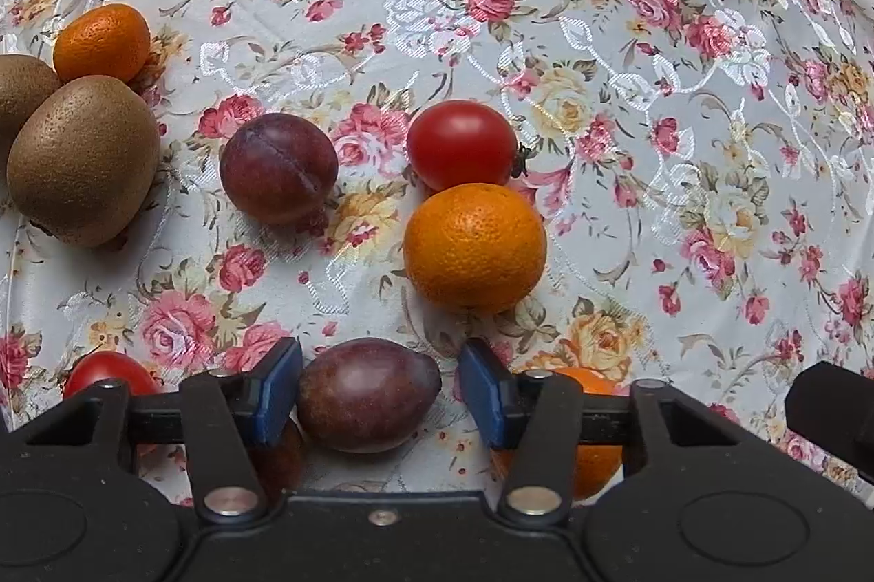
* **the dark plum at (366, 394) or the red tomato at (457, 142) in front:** dark plum
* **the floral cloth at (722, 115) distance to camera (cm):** 18.0
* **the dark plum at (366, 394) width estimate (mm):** 34
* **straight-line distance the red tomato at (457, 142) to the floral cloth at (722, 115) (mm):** 127
